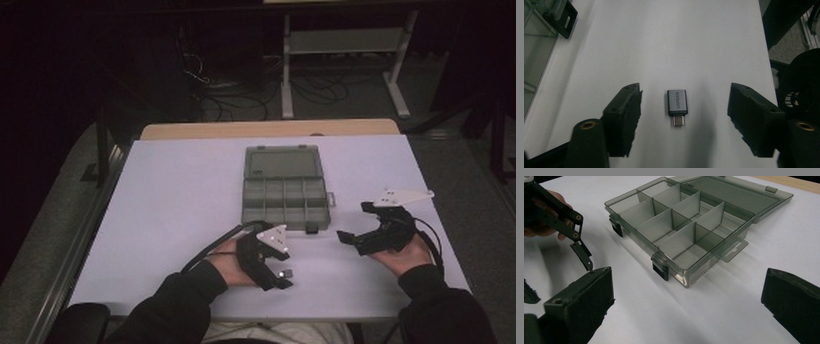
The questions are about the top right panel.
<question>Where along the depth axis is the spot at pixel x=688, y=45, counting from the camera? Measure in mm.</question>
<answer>142 mm</answer>
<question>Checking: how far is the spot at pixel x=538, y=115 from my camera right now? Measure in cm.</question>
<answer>10.9 cm</answer>
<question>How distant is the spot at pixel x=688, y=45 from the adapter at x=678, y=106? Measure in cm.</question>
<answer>6.0 cm</answer>
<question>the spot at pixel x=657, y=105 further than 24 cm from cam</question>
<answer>no</answer>
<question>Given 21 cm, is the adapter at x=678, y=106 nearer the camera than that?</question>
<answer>yes</answer>
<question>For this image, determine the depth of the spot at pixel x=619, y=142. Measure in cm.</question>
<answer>6.5 cm</answer>
